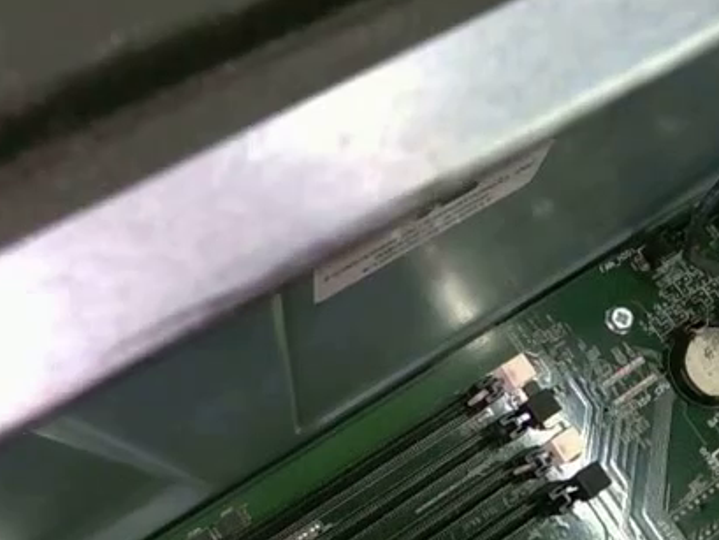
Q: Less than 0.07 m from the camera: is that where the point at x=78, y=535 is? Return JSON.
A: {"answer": false}
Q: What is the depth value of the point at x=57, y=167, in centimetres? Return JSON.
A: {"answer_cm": 2.9}
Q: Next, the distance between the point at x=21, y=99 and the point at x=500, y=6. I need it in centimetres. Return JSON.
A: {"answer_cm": 2.1}
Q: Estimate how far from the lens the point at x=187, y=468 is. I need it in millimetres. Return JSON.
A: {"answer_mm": 127}
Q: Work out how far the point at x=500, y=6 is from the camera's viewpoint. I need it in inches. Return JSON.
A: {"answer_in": 1.3}
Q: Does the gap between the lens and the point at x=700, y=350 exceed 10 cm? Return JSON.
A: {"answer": true}
